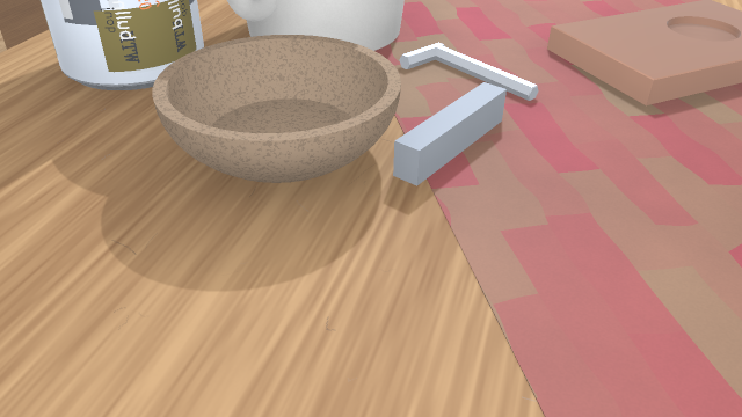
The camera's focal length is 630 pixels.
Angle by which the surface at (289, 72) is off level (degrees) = 60
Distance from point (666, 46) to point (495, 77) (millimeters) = 85
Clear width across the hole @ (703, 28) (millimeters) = 35
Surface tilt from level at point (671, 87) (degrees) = 90
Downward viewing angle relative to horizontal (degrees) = 36
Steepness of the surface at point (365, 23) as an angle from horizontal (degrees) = 85
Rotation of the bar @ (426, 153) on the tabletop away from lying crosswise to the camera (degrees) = 52
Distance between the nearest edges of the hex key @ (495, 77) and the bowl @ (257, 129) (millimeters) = 49
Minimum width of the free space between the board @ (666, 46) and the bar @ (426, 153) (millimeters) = 66
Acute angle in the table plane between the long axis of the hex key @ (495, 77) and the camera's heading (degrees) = 41
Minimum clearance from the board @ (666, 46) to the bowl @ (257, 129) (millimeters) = 113
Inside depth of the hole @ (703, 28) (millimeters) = 4
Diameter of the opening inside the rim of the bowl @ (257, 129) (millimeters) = 78
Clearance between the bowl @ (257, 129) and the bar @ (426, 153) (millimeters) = 5
